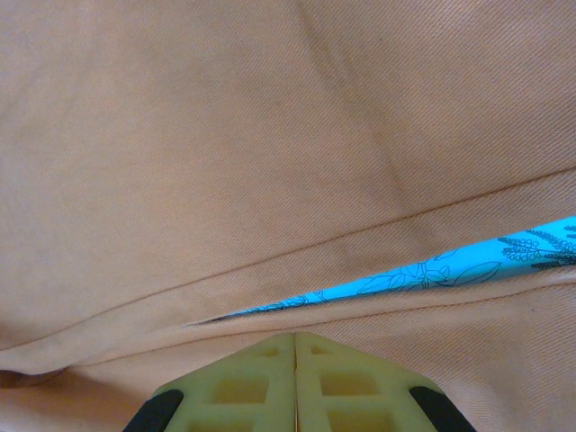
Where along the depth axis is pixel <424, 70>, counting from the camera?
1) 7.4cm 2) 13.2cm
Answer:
2)
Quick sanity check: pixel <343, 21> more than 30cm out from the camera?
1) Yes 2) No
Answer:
2)
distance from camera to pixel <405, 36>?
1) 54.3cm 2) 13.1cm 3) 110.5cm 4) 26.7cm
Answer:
2)
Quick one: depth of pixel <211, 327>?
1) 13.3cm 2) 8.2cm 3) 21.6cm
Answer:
3)
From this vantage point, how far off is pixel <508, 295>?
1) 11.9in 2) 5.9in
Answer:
2)
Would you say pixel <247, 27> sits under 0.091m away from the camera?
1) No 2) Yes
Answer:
1)
